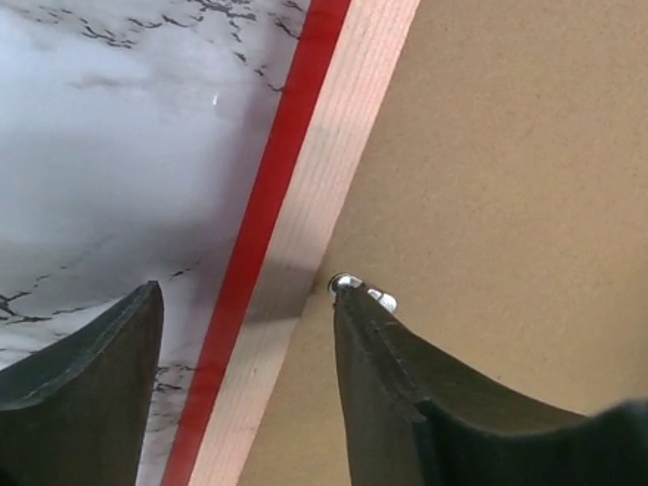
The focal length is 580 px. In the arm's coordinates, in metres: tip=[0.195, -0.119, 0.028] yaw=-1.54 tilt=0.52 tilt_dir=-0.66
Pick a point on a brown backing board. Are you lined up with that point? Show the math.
Brown backing board: at (546, 200)
Going straight down, the gripper lands at: (252, 301)
Offset right in the picture ≈ 0.099 m
Offset up in the picture ≈ 0.010 m
Picture right, in the arm's axes = (cos(yaw), sin(yaw)) = (cos(-1.54), sin(-1.54)) = (0.031, -1.000)
Picture up, in the arm's axes = (-sin(yaw), cos(yaw)) = (1.000, 0.031)
Move = offset right × picture right + offset up × picture up = 0.099 × (0.031, -1.000) + 0.010 × (1.000, 0.031) = (0.013, -0.099) m
Goal = tip + move = (0.195, -0.119) + (0.013, -0.099) = (0.208, -0.218) m
Length of the move = √(0.013² + (-0.099)²) = 0.100 m
Lined up (within 0.02 m)? 0.100 ≥ 0.02, so no
